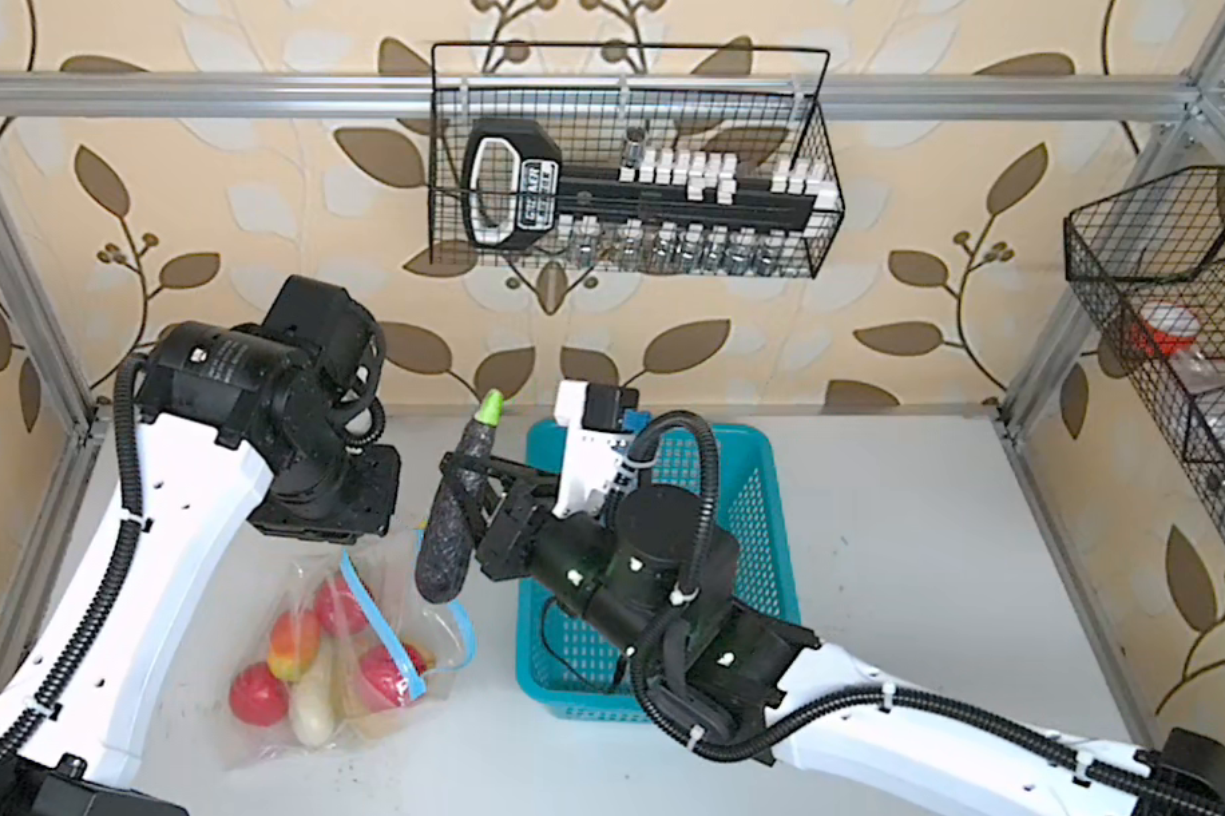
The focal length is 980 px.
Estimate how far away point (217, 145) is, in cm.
99.6
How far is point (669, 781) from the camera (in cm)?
92.4
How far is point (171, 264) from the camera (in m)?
1.096
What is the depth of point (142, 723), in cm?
45.4
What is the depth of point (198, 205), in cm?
104.1
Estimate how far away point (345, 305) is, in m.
0.603
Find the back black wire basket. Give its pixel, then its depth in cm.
(618, 157), 81.2 cm
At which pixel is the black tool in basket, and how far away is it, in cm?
(512, 171), 83.6 cm
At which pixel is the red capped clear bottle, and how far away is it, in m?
(1164, 331), 0.820 m
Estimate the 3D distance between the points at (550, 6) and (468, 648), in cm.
57.8
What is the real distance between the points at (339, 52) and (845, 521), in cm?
74.0
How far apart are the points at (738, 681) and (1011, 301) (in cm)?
78.6
